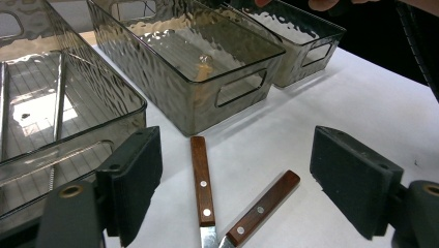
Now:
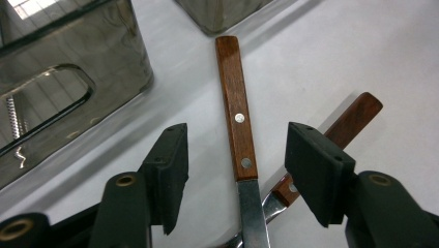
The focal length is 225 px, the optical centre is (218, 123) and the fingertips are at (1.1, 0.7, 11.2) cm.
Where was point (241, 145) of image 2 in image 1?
[204, 201]
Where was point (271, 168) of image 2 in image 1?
[226, 221]
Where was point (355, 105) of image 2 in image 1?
[281, 178]
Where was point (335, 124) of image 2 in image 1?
[269, 190]
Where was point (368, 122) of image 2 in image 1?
[291, 188]
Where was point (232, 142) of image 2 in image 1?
[198, 199]
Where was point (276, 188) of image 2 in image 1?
[229, 231]
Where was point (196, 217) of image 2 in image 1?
out of view
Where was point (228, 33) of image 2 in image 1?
[199, 135]
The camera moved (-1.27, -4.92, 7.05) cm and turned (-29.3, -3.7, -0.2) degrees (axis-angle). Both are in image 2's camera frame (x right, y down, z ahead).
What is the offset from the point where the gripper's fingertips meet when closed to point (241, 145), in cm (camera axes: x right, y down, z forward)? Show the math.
Same point in image 1: (204, 201)
Lens distortion: small
Corrected for the turn = (204, 201) rotated by (29.3, 3.7, 0.2) degrees = (219, 83)
Shift in y = 83 - 145 = -62 px
Pixels from centre = 83 - 123 = -40 px
Depth = (focal length * move down - pixels from centre * move ahead) / shift = (225 * (-4.92) - (-40) * 7.05) / (-62) = (-1107 - (-282)) / (-62) = -825 / (-62) = 13.3 cm
Right of the camera = (x - centre x) * depth / focal length = (241 - 218) * 13.3 / 225 = 1.4 cm
Down from the camera = (y - centre y) * depth / focal length = (145 - 123) * 13.3 / 225 = 1.3 cm
From the fingertips = (right, down, depth) - fingertips = (1.4, 1.3, 13.3) - (1.1, 0.7, 11.2) = (0.3, 0.6, 2.1) cm
Between the fingers? no
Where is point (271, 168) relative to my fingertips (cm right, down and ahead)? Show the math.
Same point in image 1: (226, 221)
Lens distortion: small
Corrected for the turn = (226, 221) rotated by (29.3, 3.7, 0.2) degrees = (240, 100)
Shift in y = 100 - 168 = -68 px
Pixels from centre = 100 - 123 = -23 px
Depth = (focal length * move down - pixels from centre * move ahead) / shift = (225 * (-4.92) - (-23) * 7.05) / (-68) = (-1107 - (-162.15)) / (-68) = -944.85 / (-68) = 13.9 cm
Right of the camera = (x - centre x) * depth / focal length = (271 - 218) * 13.9 / 225 = 3.3 cm
Down from the camera = (y - centre y) * depth / focal length = (168 - 123) * 13.9 / 225 = 2.8 cm
From the fingertips = (right, down, depth) - fingertips = (3.3, 2.8, 13.9) - (1.1, 0.7, 11.2) = (2.2, 2.1, 2.7) cm
Between the fingers? no
